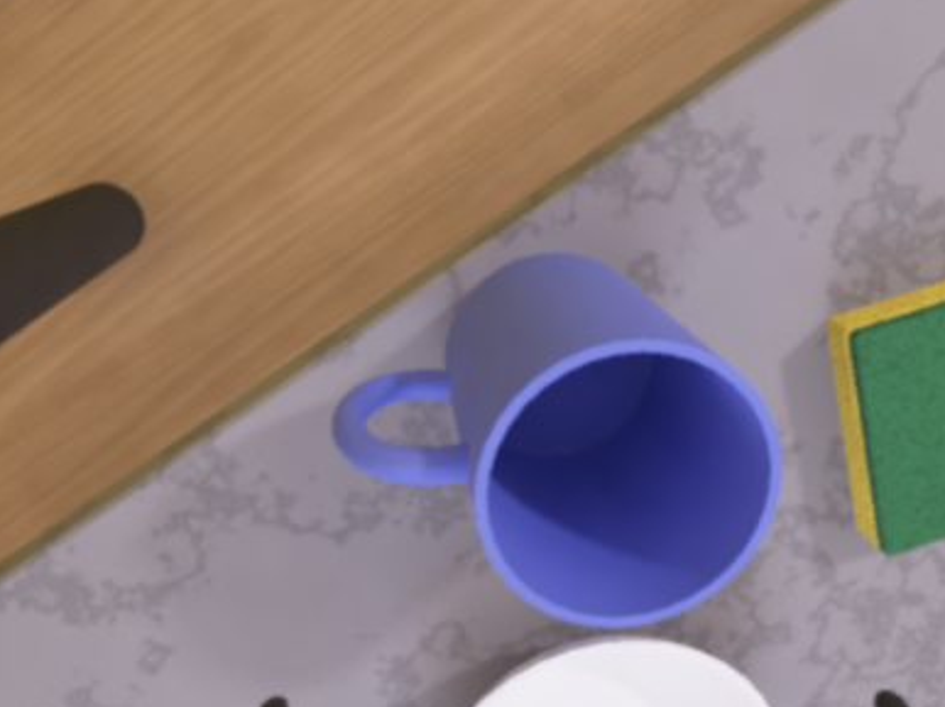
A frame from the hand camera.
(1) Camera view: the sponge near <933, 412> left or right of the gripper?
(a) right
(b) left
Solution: a
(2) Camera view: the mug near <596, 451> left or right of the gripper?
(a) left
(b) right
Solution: b
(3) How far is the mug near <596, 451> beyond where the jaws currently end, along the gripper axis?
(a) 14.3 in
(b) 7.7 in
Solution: b
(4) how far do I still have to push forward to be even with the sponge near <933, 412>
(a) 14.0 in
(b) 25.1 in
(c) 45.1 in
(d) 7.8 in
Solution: d
